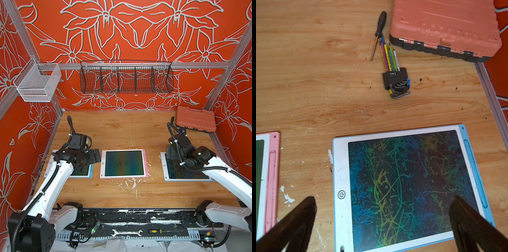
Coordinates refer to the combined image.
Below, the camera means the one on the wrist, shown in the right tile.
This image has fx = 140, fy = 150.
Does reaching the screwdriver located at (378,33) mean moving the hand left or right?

Left

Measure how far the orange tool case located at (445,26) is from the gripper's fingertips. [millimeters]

372 millimeters

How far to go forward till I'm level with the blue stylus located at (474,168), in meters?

0.158 meters

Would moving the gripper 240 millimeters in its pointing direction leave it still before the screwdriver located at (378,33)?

Yes

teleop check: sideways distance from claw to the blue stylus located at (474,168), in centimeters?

18.2 centimeters to the right

